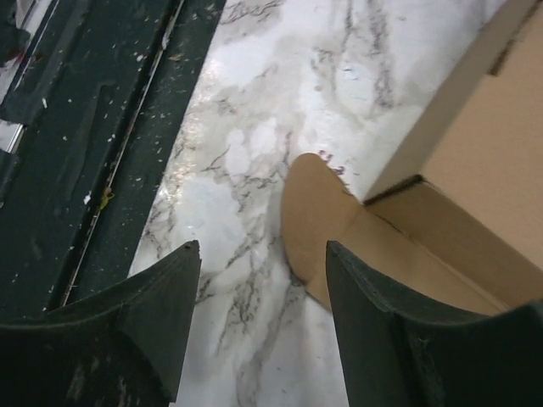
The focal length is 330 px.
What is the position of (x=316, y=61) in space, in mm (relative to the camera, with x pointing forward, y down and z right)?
(207, -90, 26)

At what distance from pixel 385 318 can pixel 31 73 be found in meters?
0.217

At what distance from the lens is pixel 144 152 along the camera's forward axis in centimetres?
19.5

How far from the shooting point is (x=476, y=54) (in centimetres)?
18.9

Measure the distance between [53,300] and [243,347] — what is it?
0.320 ft

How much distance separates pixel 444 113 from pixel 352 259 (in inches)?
3.85

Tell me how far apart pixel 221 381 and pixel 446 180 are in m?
0.141

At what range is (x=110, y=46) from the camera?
0.628ft

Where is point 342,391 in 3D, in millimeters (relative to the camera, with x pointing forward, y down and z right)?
(171, 96, 35)

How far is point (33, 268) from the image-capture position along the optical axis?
0.537 feet

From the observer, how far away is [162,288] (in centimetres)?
9.8

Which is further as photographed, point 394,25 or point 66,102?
point 394,25

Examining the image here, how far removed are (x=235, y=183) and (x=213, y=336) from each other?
3.19 inches

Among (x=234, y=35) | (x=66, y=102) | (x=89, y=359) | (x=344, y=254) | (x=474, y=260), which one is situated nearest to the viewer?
(x=89, y=359)

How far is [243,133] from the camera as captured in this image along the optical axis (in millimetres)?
192

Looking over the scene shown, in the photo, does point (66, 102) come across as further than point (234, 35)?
No

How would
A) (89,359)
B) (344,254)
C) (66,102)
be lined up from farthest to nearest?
(66,102)
(344,254)
(89,359)

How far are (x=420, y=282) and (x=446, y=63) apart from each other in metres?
0.146

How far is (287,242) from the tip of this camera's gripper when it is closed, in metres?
0.032

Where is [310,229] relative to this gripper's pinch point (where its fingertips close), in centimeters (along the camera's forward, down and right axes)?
(3.3, -0.7, 2.5)

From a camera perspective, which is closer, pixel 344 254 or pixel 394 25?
pixel 344 254

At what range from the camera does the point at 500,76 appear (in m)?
0.146

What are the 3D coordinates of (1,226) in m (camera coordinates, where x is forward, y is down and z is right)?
(0.165, 0.010, -0.137)

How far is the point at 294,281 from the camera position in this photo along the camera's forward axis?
17.9cm

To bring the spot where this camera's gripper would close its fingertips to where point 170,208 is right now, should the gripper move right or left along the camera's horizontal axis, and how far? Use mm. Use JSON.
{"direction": "left", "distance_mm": 50}

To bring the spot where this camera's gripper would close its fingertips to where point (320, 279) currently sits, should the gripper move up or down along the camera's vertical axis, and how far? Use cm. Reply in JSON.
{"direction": "down", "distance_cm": 2.0}

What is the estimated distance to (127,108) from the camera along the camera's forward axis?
0.188 metres
